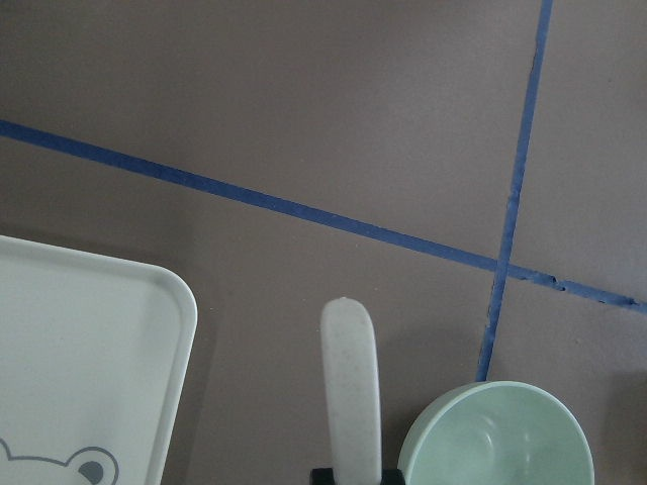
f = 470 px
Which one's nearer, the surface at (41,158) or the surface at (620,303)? The surface at (41,158).
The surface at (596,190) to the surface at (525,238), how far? 84 millimetres.
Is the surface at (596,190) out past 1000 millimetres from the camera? No.
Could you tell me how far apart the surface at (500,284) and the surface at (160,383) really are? 260 millimetres.
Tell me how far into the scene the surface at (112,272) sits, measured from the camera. 300 millimetres.
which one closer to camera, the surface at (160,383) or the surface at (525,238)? The surface at (160,383).
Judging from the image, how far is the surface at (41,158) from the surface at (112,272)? 85 millimetres.
